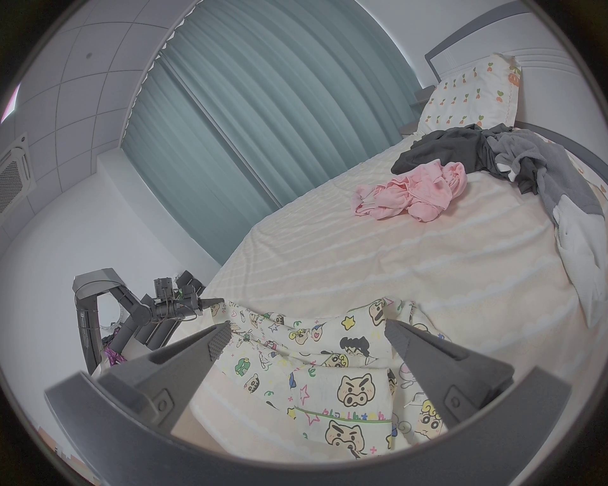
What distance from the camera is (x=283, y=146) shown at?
1.35m

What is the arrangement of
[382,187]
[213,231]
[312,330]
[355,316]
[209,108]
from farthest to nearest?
1. [213,231]
2. [209,108]
3. [382,187]
4. [312,330]
5. [355,316]

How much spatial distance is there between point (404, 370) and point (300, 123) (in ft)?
5.20

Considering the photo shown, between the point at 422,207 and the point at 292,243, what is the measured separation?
51.6 cm

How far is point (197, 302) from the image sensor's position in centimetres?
42.9

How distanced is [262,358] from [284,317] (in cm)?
10.5

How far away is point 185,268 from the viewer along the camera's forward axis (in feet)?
7.02

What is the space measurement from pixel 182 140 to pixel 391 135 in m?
2.17

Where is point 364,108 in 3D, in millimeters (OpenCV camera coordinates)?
(484, -1081, 1031)

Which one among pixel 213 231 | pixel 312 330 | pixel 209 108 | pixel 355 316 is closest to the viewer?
pixel 355 316

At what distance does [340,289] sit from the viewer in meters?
0.34

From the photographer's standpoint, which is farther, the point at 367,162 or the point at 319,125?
the point at 319,125

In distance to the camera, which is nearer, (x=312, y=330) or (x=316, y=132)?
(x=312, y=330)

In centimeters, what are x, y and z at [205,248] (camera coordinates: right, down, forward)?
(-157.6, 7.8, 240.0)

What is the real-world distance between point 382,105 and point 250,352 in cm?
173.9

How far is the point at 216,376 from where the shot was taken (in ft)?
1.11

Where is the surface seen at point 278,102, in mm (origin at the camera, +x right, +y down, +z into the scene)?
(-215, -1193, 1110)

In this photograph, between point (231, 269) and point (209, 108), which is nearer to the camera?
point (231, 269)

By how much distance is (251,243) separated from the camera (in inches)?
46.81

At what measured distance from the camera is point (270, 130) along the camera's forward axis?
1.27 meters

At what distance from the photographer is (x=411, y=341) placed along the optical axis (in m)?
0.06

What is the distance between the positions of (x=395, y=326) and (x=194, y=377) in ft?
0.34

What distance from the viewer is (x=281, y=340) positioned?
11.84 inches
